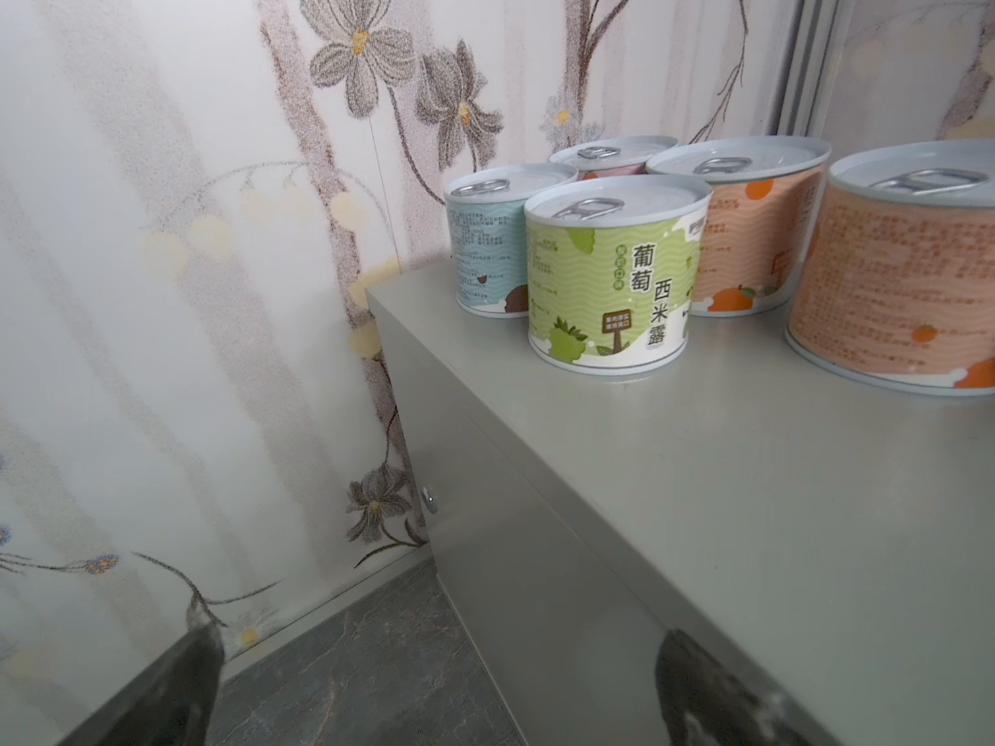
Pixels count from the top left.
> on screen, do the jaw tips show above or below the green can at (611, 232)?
In the 2D image, the jaw tips are below the green can at (611, 232).
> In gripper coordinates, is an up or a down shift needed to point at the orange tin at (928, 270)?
Go up.
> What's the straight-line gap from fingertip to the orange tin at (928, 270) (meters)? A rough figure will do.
0.18 meters away.
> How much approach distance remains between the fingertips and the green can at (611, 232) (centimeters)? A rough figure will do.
11 centimeters more.
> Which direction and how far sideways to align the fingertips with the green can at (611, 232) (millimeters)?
Close to 68 millimeters to the right.
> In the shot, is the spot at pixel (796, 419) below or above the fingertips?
The spot at pixel (796, 419) appears above the fingertips in the shot.
